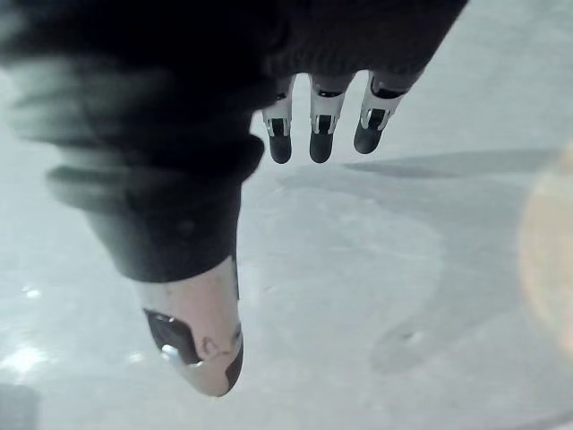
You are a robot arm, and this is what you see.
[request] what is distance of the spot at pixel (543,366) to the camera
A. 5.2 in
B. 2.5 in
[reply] A
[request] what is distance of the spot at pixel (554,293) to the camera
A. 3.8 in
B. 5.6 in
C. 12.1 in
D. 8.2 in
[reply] B
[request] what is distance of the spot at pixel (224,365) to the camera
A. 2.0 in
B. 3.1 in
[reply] B
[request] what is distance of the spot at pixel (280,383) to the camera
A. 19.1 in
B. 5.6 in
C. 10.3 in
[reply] B
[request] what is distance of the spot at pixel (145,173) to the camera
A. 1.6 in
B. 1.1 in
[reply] A
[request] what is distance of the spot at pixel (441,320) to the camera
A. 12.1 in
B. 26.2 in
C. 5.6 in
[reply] C
